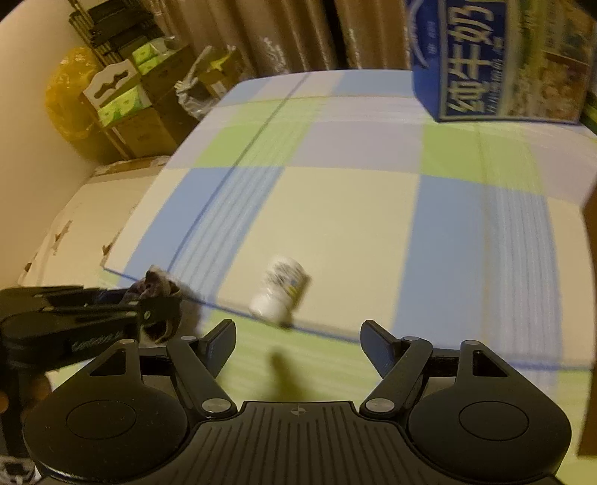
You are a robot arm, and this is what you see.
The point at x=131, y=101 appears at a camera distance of 0.755 meters.
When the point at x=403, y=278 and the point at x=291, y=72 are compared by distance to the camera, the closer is the point at x=403, y=278.
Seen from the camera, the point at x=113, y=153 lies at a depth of 1.117 meters.
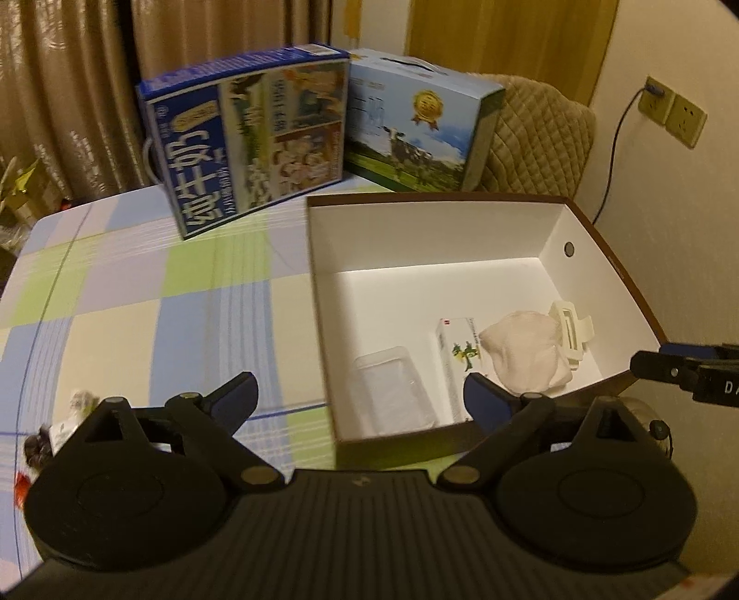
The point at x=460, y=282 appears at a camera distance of 0.435 meters.
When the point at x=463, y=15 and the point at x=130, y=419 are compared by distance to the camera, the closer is the point at x=130, y=419.
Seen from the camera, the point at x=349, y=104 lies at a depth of 0.491 meters.
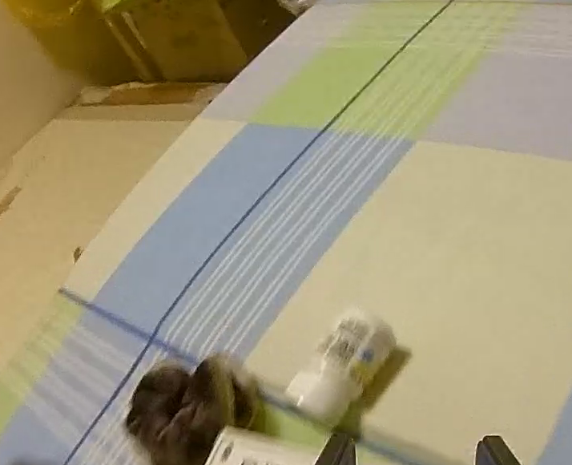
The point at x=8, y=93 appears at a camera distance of 1.533 meters.
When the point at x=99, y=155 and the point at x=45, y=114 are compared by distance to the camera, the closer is the point at x=99, y=155.
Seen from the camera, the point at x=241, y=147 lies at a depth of 0.425 meters.
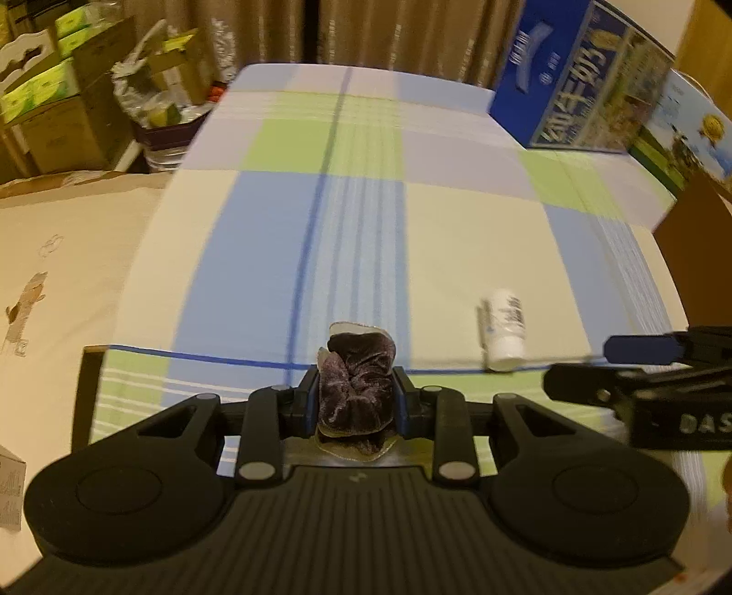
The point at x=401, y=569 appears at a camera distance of 0.037 meters.
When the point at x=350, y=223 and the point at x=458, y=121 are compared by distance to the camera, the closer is the point at x=350, y=223.
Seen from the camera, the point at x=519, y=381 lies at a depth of 0.201 meters.
